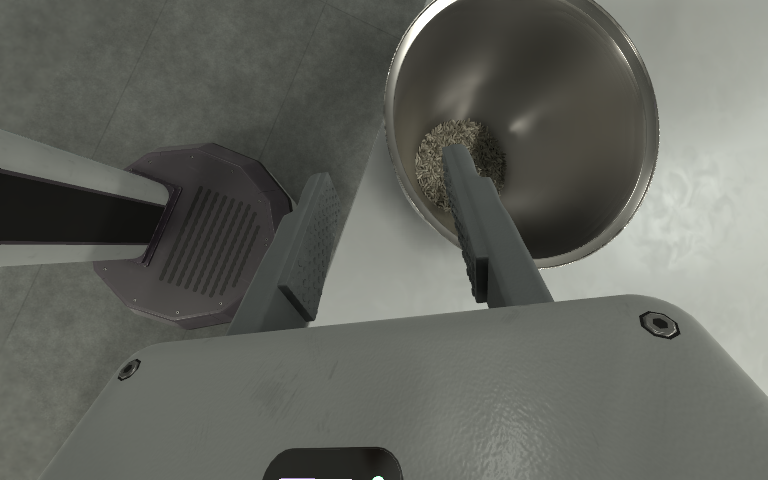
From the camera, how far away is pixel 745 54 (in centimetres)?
36.1

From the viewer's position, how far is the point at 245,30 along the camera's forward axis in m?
0.999

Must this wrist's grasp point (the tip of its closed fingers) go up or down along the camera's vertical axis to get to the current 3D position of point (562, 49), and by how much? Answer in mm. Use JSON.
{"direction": "up", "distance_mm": 118}

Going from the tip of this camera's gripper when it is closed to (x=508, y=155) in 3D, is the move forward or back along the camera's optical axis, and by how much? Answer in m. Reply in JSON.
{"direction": "forward", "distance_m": 0.154}

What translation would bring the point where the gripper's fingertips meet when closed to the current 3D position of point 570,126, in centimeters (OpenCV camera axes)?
(16.9, -6.8, 10.6)

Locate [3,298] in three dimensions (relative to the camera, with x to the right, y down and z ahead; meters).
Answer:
(-1.239, 0.190, 0.880)

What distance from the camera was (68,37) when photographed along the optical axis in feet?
3.025

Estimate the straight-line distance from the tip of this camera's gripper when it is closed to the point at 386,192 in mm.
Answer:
152

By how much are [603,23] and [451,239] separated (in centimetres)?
19.3

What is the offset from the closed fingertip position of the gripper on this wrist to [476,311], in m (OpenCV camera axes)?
(0.015, 0.049, -0.093)

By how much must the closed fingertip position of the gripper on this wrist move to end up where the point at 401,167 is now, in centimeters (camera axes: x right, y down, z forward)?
(0.9, -1.0, 3.0)

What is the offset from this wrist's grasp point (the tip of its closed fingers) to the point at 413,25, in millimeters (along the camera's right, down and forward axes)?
(17, -101, 31)

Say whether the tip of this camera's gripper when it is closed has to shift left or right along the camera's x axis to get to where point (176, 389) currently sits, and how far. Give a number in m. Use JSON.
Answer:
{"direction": "left", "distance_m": 0.040}

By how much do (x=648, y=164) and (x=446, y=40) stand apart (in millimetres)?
175

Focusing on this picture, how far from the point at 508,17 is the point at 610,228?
0.574 feet

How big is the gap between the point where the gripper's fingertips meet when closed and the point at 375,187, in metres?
0.152

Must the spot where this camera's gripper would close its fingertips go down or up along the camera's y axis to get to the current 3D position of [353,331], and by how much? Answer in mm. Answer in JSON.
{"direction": "down", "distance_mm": 53}

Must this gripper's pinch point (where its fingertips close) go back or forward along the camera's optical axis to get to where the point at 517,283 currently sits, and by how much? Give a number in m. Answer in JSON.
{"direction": "back", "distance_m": 0.079}

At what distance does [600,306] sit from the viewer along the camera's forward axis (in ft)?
0.141

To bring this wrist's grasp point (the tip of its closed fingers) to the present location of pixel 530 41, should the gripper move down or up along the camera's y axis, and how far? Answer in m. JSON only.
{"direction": "up", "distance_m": 0.127}
